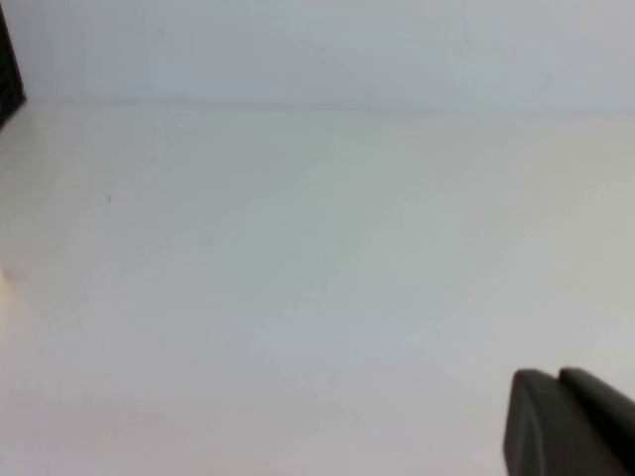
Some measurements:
3D distance between the surface at (262, 435) and the surface at (594, 61) ... 47.6cm.
the surface at (385, 79) range from camera ... 57.1cm.
the surface at (262, 435) depth ... 30.4cm.
depth at the surface at (594, 61) ... 56.9cm.
